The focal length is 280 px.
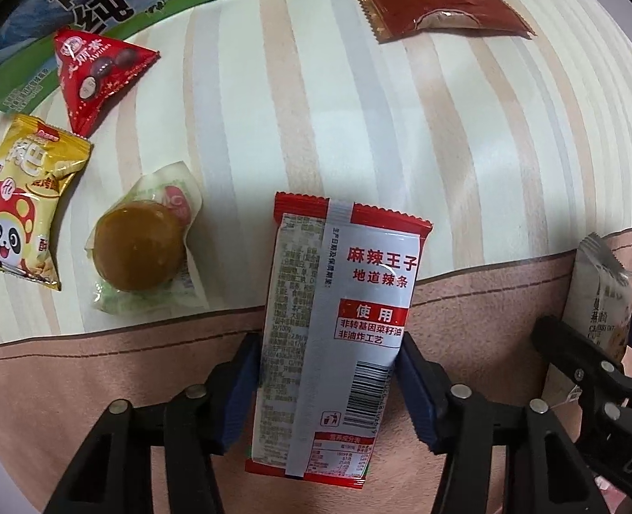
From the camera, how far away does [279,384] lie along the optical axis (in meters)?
0.10

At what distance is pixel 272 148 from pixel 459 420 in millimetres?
117

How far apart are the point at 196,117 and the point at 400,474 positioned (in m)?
0.21

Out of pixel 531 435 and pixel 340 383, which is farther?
pixel 340 383

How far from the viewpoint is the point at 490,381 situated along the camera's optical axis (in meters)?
0.12

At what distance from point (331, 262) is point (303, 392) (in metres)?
0.05

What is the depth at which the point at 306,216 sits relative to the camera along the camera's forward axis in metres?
0.10

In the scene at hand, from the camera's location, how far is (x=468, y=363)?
0.12 m

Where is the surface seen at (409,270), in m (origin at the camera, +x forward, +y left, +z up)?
(0.095, -0.033, -0.005)

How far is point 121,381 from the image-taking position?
11.4 cm

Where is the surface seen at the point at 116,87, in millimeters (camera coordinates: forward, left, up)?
(96, 105, 89)

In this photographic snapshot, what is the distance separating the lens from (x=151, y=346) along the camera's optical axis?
0.12 metres

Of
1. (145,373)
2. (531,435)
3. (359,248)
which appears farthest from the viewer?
(145,373)

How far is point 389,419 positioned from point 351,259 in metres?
0.09

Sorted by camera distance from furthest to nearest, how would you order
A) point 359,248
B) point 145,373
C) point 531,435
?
point 145,373 → point 359,248 → point 531,435

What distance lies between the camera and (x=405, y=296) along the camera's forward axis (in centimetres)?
9.4

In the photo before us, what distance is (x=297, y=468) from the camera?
9.5cm

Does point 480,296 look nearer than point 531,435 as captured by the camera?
No

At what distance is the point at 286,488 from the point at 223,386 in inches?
4.10

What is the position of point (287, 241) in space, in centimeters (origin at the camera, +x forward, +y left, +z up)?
(9.6, 1.0, 0.5)

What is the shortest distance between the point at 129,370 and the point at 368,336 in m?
0.12

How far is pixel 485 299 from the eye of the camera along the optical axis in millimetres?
116

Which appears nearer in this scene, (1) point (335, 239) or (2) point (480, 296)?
(1) point (335, 239)
